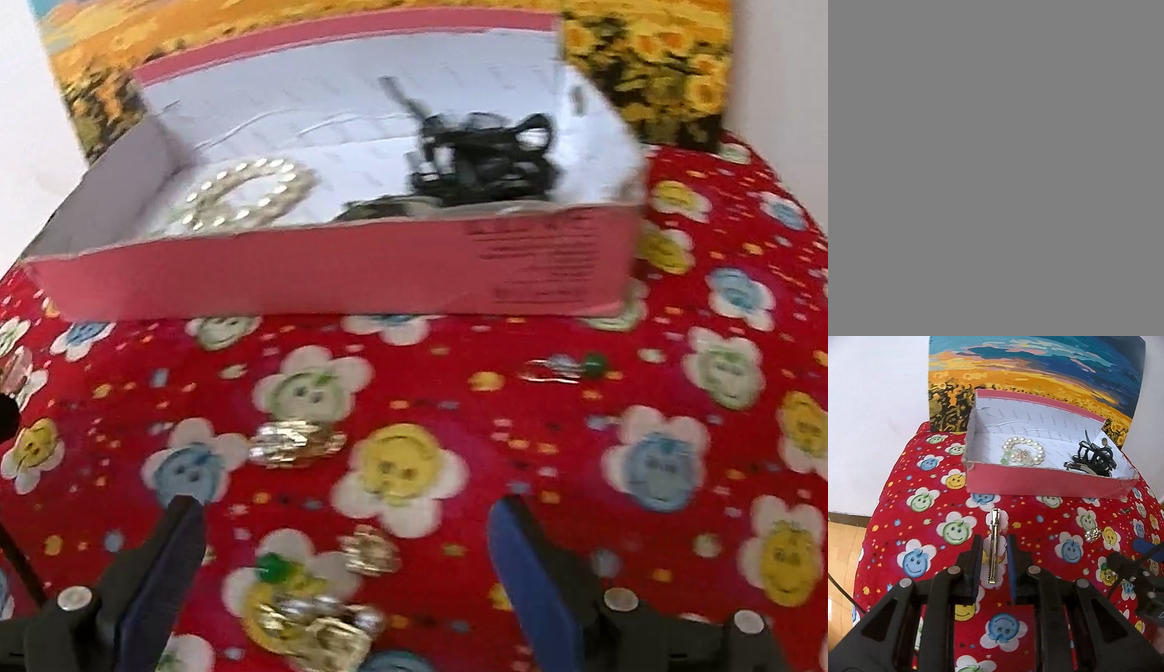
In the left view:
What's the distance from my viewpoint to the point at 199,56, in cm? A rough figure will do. It's 25cm away.
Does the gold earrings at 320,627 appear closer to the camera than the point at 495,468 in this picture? Yes
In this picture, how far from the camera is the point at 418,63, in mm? I'd estimate 256mm.
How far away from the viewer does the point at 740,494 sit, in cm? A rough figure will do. 13cm.
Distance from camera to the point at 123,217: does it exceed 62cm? No
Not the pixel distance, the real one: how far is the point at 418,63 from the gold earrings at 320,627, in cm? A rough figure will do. Roughly 28cm.
